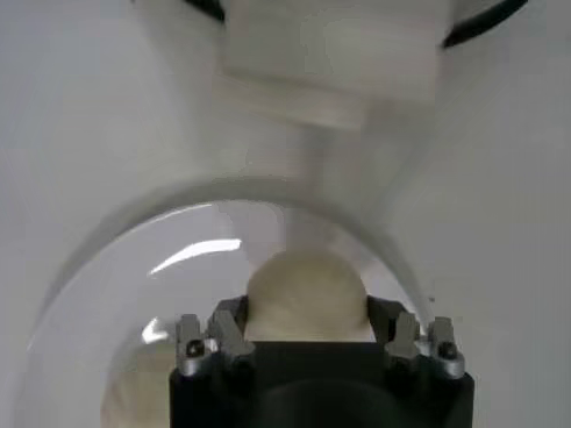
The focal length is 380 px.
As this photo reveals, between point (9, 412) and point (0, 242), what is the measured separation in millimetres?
138

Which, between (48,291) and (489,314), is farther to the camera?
(489,314)

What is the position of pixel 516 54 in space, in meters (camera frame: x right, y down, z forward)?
(0.241, -0.166, 0.391)

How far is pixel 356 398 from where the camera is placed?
0.129 metres

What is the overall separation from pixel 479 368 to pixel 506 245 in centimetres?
12.3

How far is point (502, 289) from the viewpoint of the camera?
376 mm

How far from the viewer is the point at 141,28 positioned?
0.341 meters

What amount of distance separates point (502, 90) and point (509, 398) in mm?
311

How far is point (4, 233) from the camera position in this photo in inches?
12.43

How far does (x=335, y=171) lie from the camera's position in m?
0.357

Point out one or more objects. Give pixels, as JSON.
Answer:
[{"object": "bun", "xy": [306, 301]}]

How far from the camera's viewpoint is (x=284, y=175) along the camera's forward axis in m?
0.350

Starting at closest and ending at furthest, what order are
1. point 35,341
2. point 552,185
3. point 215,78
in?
point 35,341 → point 215,78 → point 552,185

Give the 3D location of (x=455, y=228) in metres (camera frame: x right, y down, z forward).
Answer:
(0.167, 0.014, 0.371)

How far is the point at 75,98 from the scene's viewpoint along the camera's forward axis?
1.083 feet

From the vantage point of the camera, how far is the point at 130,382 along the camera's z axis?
31.2cm

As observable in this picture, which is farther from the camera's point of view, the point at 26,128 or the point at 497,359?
the point at 497,359

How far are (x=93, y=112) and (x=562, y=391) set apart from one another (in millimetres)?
523
